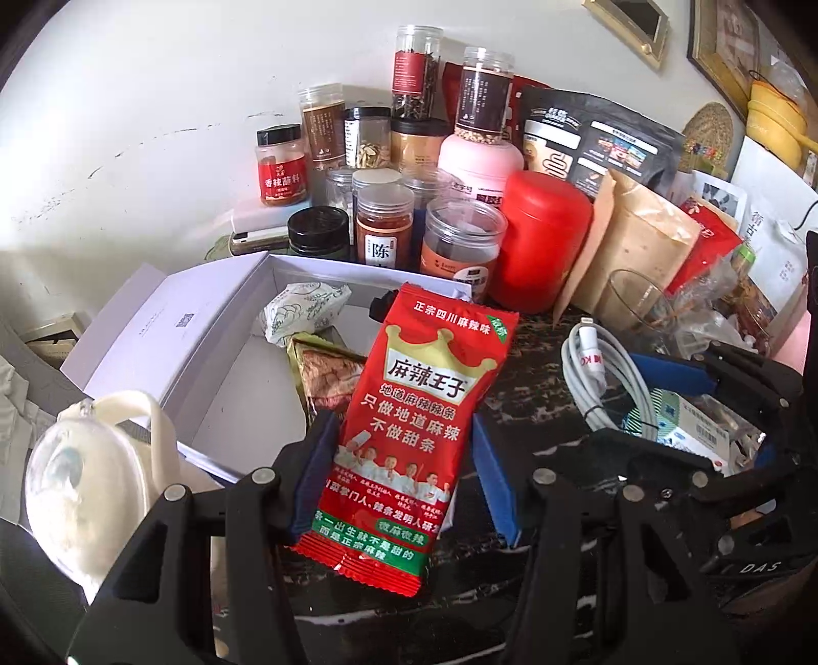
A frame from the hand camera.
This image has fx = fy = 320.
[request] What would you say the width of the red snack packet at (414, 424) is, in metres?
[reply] 0.045 m
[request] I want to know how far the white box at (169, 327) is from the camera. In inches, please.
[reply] 11.2 in
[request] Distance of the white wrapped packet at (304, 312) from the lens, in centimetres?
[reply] 28.2 cm
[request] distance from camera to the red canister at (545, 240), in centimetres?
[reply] 32.8 cm
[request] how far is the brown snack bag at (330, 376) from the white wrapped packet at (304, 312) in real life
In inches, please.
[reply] 2.7 in
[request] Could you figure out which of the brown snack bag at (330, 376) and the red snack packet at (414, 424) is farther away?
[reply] the brown snack bag
